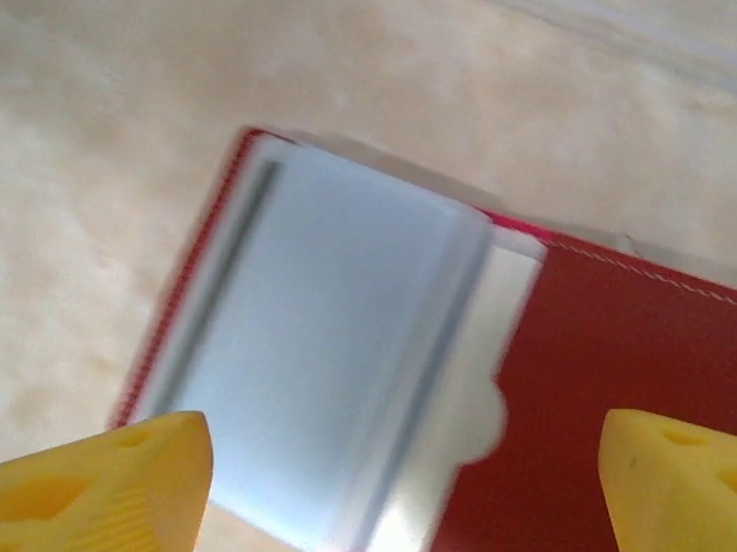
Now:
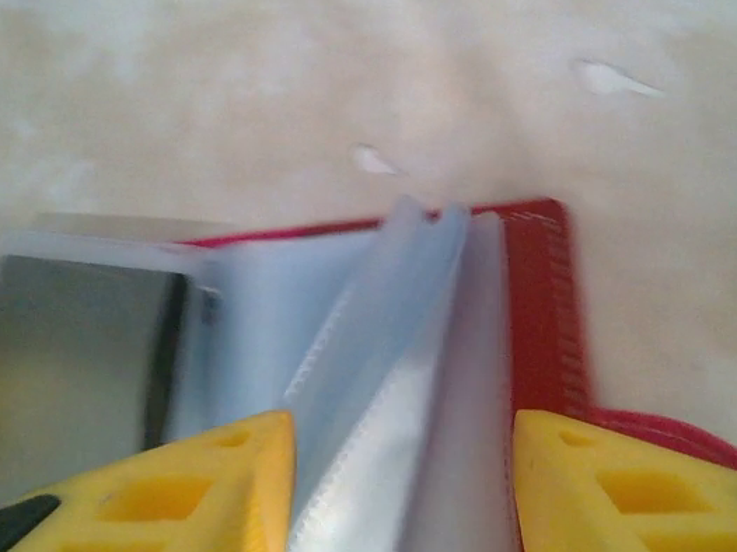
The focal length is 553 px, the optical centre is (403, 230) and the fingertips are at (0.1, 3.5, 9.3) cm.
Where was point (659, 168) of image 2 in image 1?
out of view
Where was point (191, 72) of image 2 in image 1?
[499, 112]
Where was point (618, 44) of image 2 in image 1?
out of view
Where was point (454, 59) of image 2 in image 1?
[725, 198]
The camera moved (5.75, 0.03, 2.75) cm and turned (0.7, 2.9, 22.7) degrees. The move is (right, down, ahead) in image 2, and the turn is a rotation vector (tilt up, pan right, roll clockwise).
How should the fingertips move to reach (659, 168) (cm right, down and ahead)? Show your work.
Match in image 1: out of view, so can't triangulate
Depth by eye ≈ 10.9 cm
Right of the camera = (x - centre x) * depth / focal length = (659 - 403) * 10.9 / 553 = 5.0 cm
Down from the camera = (y - centre y) * depth / focal length = (168 - 230) * 10.9 / 553 = -1.2 cm
Offset = (right, down, depth) - fingertips = (5.0, -1.2, 10.9) - (0.1, 3.5, 9.3) = (4.9, -4.7, 1.6) cm
Between the fingers? no
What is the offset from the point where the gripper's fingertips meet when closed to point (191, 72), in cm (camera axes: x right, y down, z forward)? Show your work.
Match in image 1: (499, 112)
Lens distortion: small
Without the rotation = (499, 112) rotated by (-0.7, -2.9, -22.7) degrees = (420, 97)
Shift in x = 420 - 191 = 229 px
Pixels from centre = 420 - 403 = 17 px
Depth = (focal length * move right - pixels from centre * move ahead) / shift = (553 * 5.75 - 17 * 2.75) / 229 = (3179.75 - 46.75) / 229 = 3133 / 229 = 13.7 cm
Right of the camera = (x - centre x) * depth / focal length = (191 - 403) * 13.7 / 553 = -5.3 cm
Down from the camera = (y - centre y) * depth / focal length = (72 - 230) * 13.7 / 553 = -3.9 cm
Offset = (right, down, depth) - fingertips = (-5.3, -3.9, 13.7) - (0.1, 3.5, 9.3) = (-5.4, -7.4, 4.4) cm
Between the fingers? no
